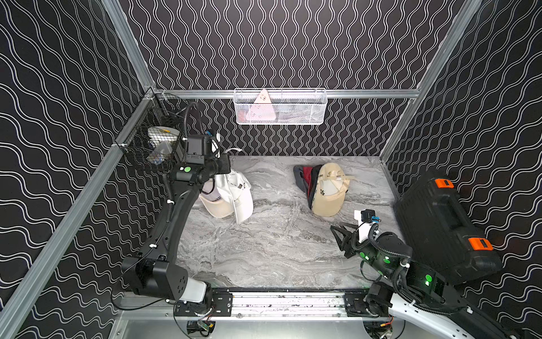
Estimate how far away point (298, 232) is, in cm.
94.2
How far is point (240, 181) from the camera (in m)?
0.883
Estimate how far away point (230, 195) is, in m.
0.835
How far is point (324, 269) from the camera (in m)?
0.842
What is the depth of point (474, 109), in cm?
68.3
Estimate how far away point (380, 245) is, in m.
0.503
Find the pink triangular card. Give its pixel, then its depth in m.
(259, 112), 0.894 m
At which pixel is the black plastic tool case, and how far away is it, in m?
(433, 213), 0.756 m
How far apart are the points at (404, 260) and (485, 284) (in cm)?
42.1
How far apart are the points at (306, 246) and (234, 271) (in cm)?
31.2
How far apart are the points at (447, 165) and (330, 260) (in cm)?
57.9
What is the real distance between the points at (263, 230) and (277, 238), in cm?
7.1
